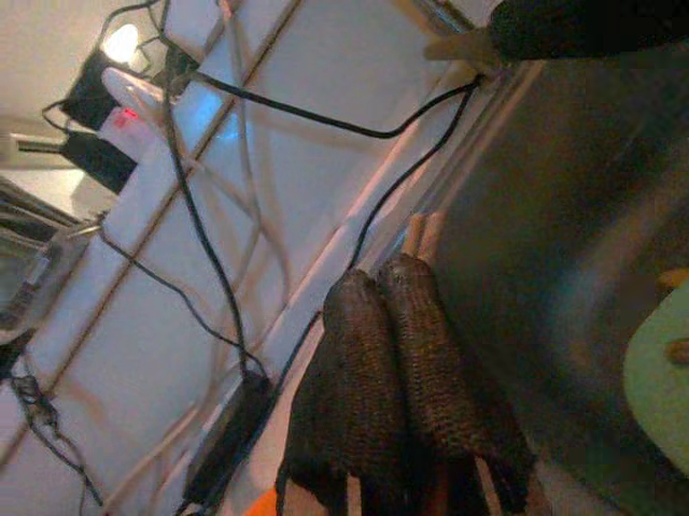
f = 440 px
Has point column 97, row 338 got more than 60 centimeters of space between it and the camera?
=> no
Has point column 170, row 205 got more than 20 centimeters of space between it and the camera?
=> yes
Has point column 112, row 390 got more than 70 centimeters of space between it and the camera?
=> no
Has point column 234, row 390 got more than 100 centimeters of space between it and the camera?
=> no
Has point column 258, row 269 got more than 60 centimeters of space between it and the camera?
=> no
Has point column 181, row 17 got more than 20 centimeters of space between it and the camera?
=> yes
